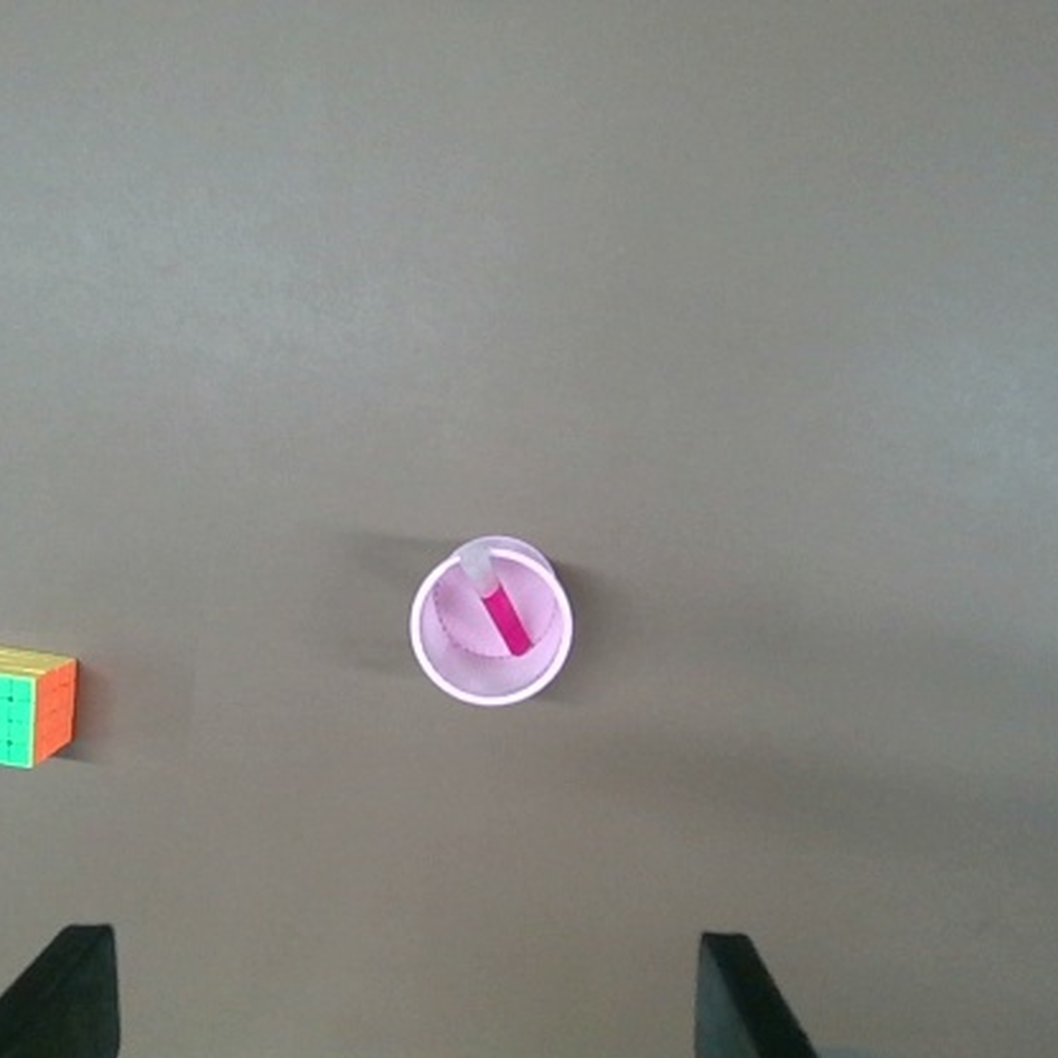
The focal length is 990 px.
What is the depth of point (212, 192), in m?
0.612
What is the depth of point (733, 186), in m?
0.596
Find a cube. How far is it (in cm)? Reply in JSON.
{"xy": [8, 698], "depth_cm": 62.0}
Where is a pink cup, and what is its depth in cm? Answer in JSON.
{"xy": [466, 659], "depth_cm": 62.3}
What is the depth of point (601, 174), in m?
0.598
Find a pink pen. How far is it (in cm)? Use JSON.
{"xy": [476, 558], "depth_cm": 55.5}
